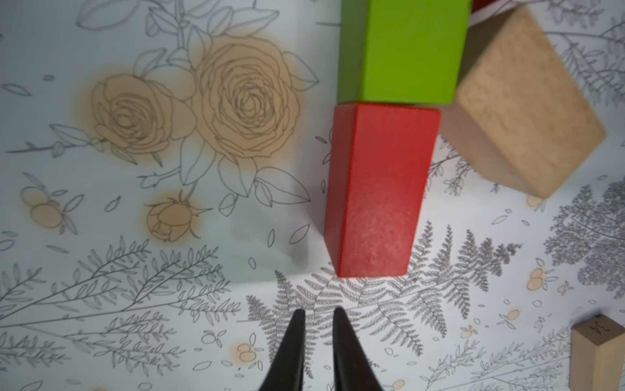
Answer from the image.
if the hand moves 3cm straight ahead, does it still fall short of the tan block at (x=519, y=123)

no

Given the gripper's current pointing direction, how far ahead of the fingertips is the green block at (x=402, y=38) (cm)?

0.8

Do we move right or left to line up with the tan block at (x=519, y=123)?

right

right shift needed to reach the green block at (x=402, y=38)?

yes

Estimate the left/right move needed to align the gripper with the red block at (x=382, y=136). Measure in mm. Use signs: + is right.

20

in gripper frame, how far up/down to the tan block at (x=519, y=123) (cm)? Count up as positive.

7.5

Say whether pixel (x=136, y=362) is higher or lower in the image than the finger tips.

lower

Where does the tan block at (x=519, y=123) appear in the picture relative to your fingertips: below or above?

above

